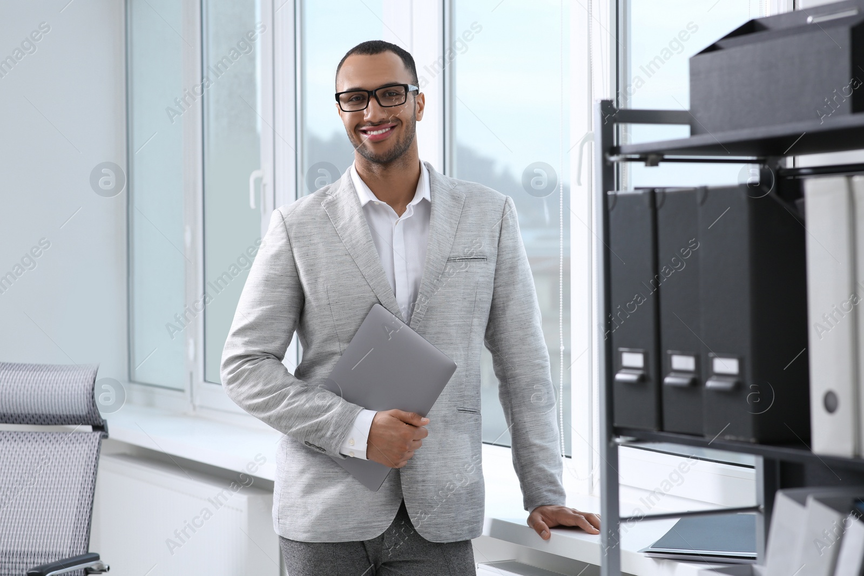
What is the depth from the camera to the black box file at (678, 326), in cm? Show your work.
Edge pixels: (677, 189), (681, 433)
Actual span parallel to the image plane ≈ 39.3 cm
Apparent span = √((681 − 677)² + (433 − 189)²) = 244 px
Focal length ≈ 2260 px
Distance from the camera = focal length × actual span / apparent span = 2260 × 39.3 / 244 = 364.0 cm
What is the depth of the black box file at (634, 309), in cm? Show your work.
Edge pixels: (631, 192), (637, 428)
Actual span parallel to the image plane ≈ 38.5 cm
Apparent span = √((637 − 631)² + (428 − 192)²) = 236 px
Distance from the camera = focal length × actual span / apparent span = 2260 × 38.5 / 236 = 368.7 cm
